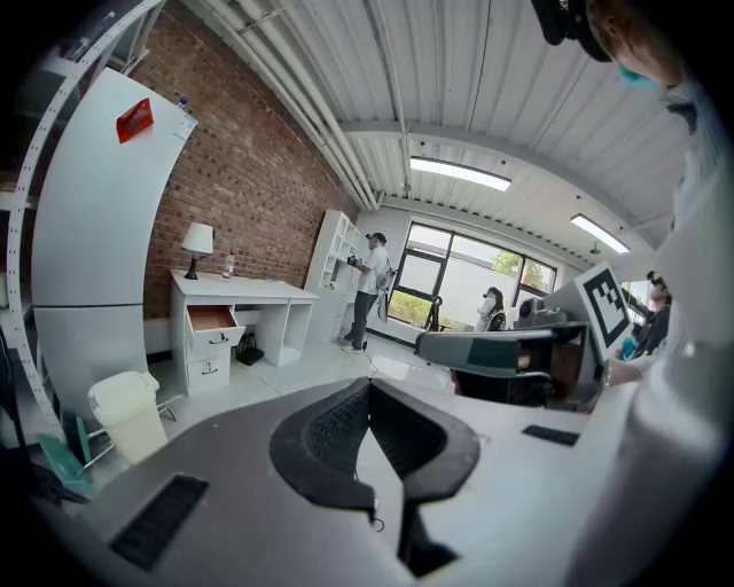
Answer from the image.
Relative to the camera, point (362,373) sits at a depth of 6 feet.
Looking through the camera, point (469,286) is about 11 feet away.
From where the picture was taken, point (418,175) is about 8 feet away.
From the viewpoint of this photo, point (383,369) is 7 feet away.
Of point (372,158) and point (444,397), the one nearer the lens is point (444,397).
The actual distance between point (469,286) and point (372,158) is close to 10 feet.
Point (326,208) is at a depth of 8 feet.
